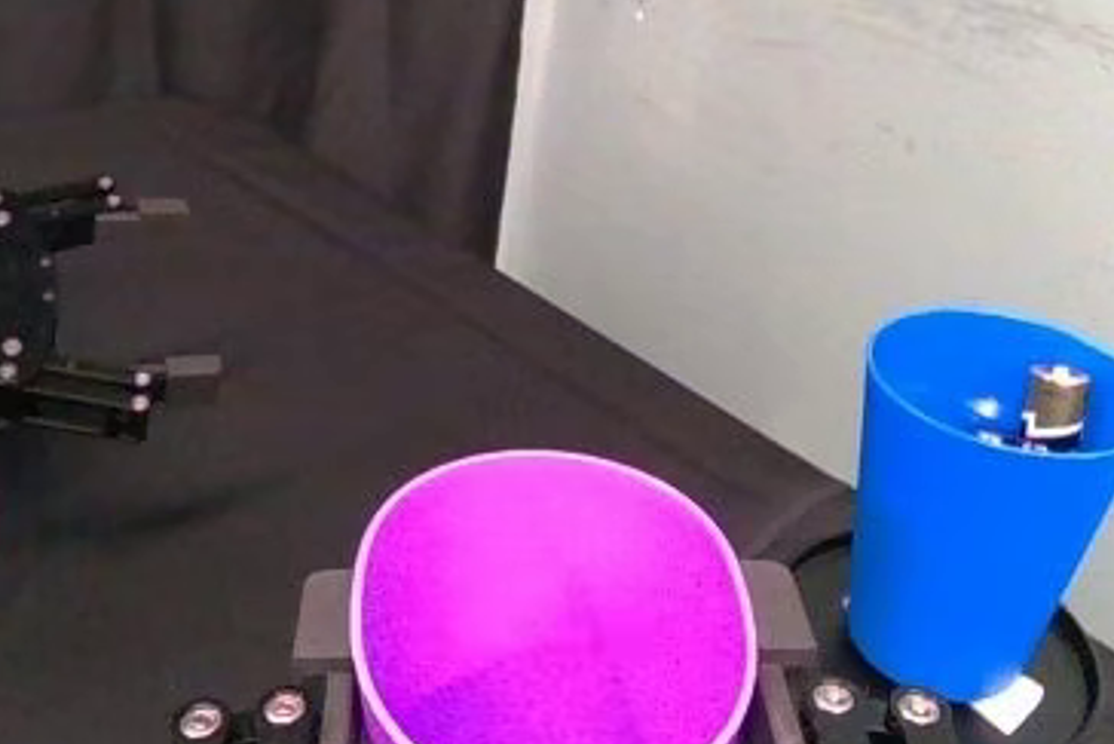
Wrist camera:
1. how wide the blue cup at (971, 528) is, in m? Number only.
0.053
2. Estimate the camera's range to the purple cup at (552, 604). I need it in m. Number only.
0.169
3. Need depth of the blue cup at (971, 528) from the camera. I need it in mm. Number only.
265
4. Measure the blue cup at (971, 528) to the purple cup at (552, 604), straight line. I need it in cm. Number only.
13.9
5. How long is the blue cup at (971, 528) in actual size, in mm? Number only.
94
